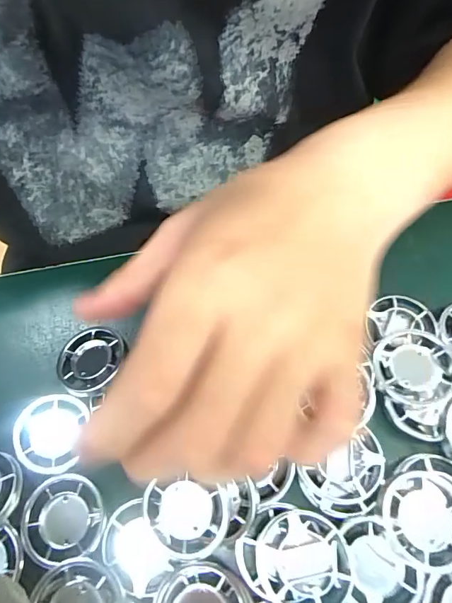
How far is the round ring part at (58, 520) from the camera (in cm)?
19.7
